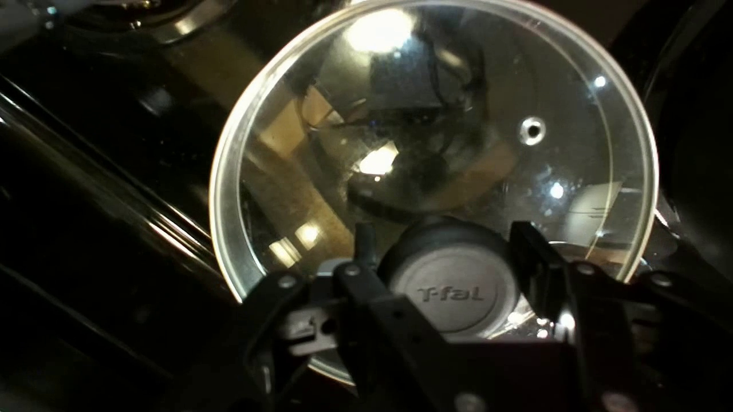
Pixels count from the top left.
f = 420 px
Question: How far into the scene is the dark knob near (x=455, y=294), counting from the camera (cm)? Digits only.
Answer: 15.9

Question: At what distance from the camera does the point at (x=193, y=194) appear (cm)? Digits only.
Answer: 31.6

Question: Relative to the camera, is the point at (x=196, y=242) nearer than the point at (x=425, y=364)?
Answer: no

